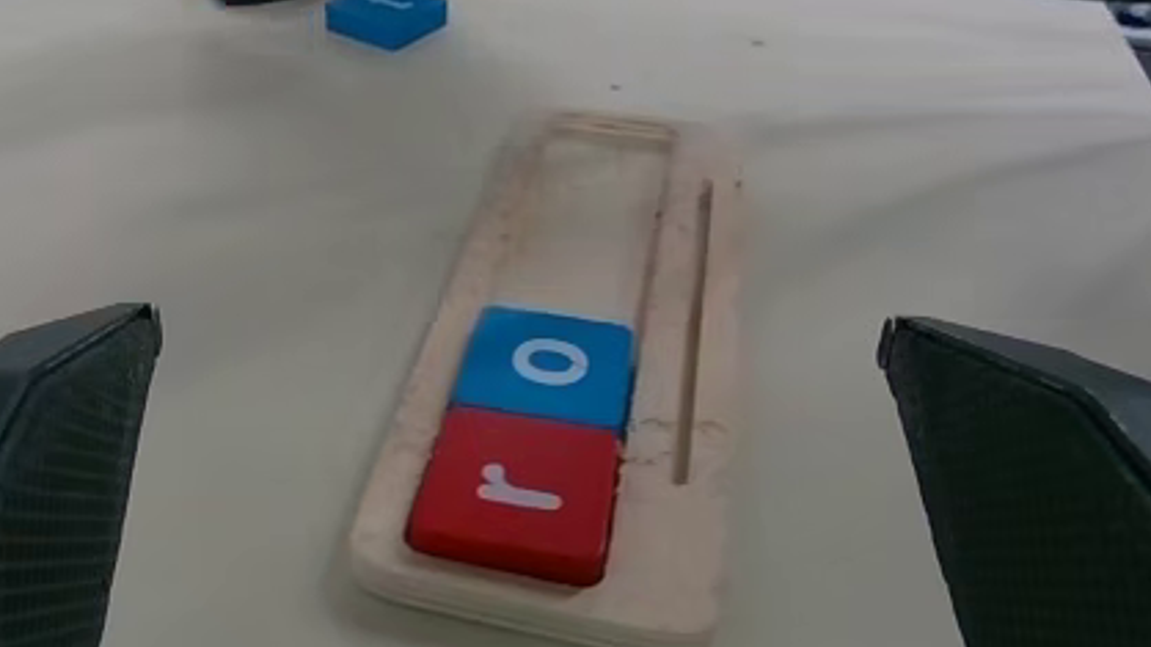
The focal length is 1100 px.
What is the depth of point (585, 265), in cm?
26.2
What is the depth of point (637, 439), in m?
0.210
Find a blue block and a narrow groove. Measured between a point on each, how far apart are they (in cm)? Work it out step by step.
Blue block: at (535, 364), depth: about 21.7 cm
Narrow groove: at (706, 199), depth: about 28.8 cm
Offset across the image: about 6.4 cm
Depth offset = 28.8 - 21.7 = 7.1 cm
Straight-line distance = sqrt(offset across the image^2 + depth offset^2) = sqrt(6.4^2 + 7.1^2) = 9.6 cm
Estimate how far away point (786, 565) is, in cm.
19.3
